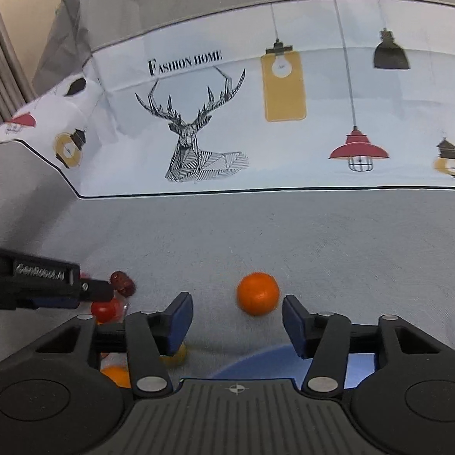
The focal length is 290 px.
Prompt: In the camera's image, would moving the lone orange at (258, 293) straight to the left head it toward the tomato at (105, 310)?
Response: yes

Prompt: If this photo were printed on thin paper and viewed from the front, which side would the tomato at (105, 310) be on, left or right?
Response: left

